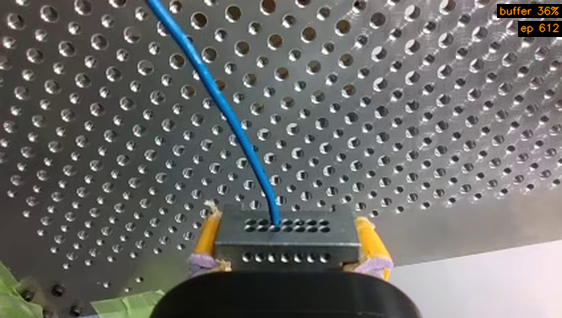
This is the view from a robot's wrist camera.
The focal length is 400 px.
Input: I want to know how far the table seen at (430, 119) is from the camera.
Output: 27.2 centimeters
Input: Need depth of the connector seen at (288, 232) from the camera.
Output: 11.5 centimeters
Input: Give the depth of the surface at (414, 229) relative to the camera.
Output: 33.2 centimeters
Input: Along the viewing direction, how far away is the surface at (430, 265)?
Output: 38.6 centimeters
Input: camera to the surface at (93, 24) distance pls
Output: 22.7 centimeters
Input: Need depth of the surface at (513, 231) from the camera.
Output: 33.8 centimeters
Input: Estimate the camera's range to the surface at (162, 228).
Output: 32.0 centimeters
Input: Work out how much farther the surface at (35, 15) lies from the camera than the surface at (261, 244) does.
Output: 11.3 centimeters
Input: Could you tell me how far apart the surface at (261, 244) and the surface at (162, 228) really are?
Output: 23.0 centimeters
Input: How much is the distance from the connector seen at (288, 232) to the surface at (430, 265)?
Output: 31.4 centimeters
